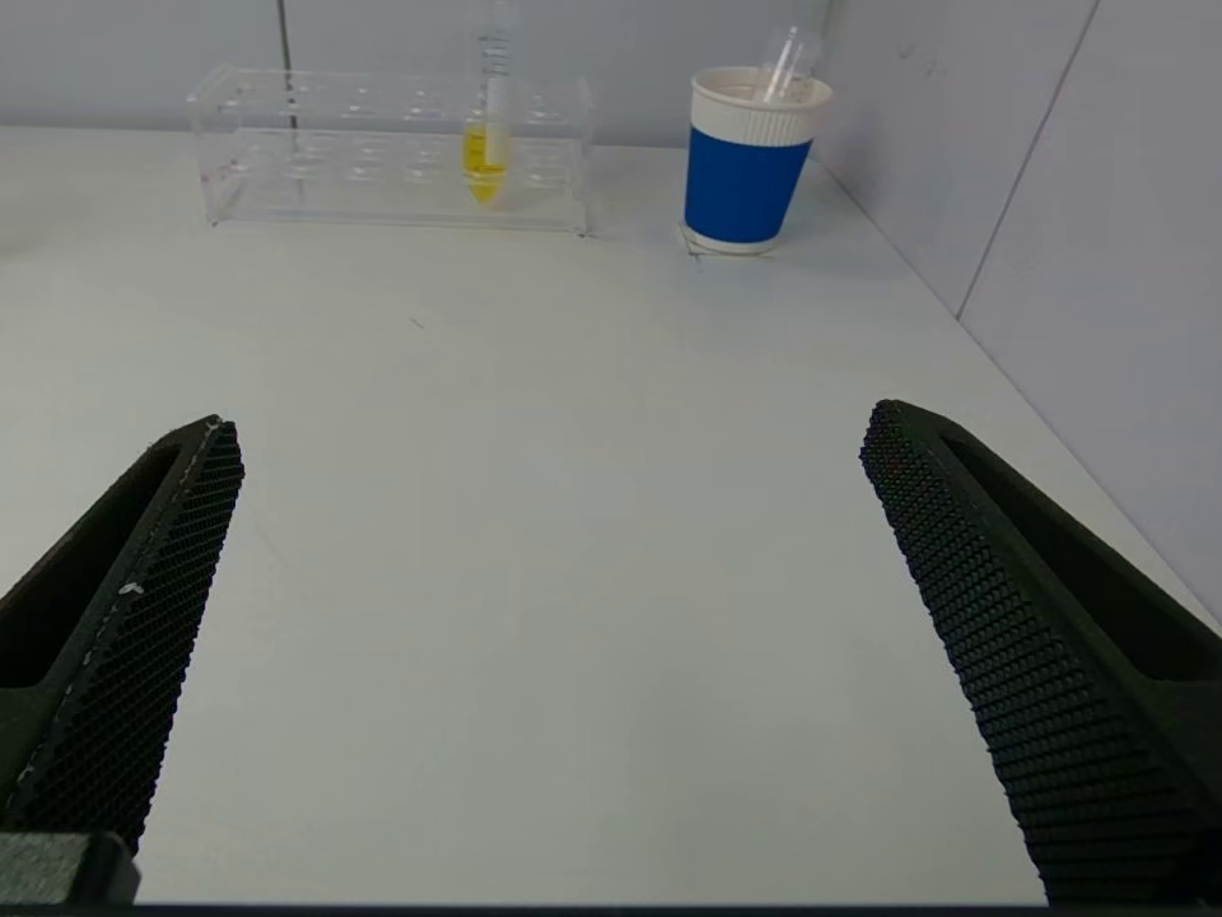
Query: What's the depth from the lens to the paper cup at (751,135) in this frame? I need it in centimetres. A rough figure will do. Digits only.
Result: 45
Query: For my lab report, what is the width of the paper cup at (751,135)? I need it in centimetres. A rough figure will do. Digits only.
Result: 6
